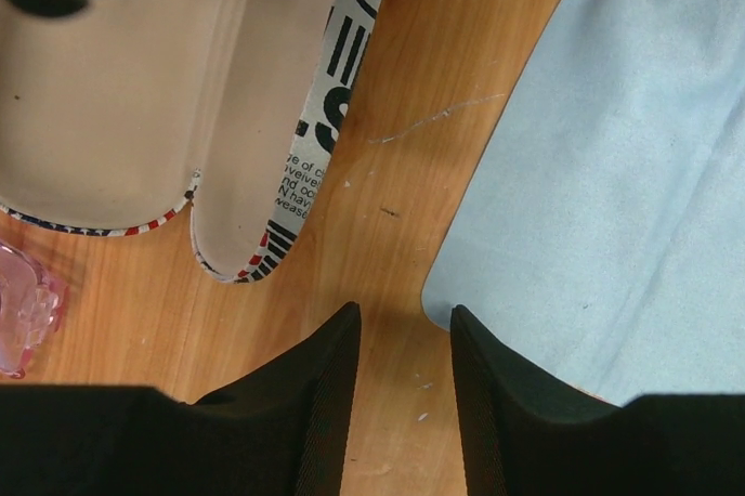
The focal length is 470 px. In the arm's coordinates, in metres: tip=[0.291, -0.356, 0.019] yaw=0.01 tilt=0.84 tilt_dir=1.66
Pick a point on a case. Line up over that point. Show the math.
Case: pixel (128, 114)
Going straight down, the gripper lands at: (402, 300)
Error right in the picture ≈ -0.086 m
Error up in the picture ≈ 0.058 m
Picture right, in the arm's axes = (cos(yaw), sin(yaw)) = (cos(0.01), sin(0.01)) = (1.000, 0.010)
Picture up, in the arm's axes = (-sin(yaw), cos(yaw)) = (-0.010, 1.000)
Move = error right · picture right + error up · picture up = -0.086 · (1.000, 0.010) + 0.058 · (-0.010, 1.000) = (-0.087, 0.057) m
New position = tip + move = (0.291, -0.356) + (-0.087, 0.057) = (0.204, -0.299) m
Distance to move = √((-0.087)² + 0.057²) = 0.104 m
Lined up before moving (within 0.02 m)? 0.104 ≥ 0.02, so no
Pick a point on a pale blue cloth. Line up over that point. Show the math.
Pale blue cloth: pixel (648, 252)
Going straight down, the gripper lands at: (402, 300)
Error right in the picture ≈ 0.079 m
Error up in the picture ≈ 0.018 m
Picture right, in the arm's axes = (cos(yaw), sin(yaw)) = (cos(0.01), sin(0.01)) = (1.000, 0.010)
Picture up, in the arm's axes = (-sin(yaw), cos(yaw)) = (-0.010, 1.000)
Move = error right · picture right + error up · picture up = 0.079 · (1.000, 0.010) + 0.018 · (-0.010, 1.000) = (0.079, 0.019) m
New position = tip + move = (0.291, -0.356) + (0.079, 0.019) = (0.370, -0.337) m
Distance to move = √(0.079² + 0.019²) = 0.081 m
Lined up before moving (within 0.02 m)? 0.081 ≥ 0.02, so no
